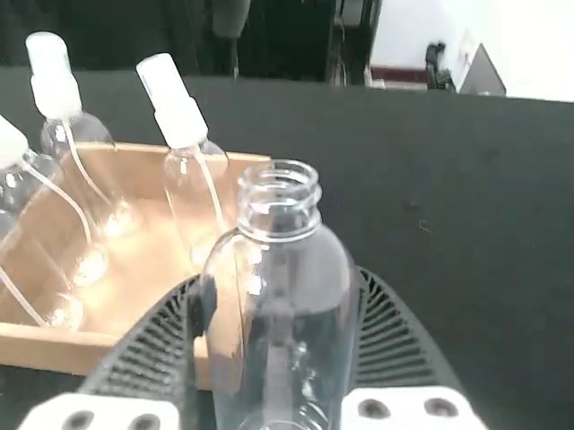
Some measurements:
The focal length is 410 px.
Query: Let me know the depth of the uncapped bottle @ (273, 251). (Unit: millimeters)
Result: 104 millimeters
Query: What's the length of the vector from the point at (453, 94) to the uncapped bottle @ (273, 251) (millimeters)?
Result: 374 millimeters
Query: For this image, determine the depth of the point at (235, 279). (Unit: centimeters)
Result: 10.6 centimeters
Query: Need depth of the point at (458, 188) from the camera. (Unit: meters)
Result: 0.330 meters
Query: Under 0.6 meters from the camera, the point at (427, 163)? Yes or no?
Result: Yes
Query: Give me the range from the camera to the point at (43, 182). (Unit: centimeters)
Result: 23.4 centimeters
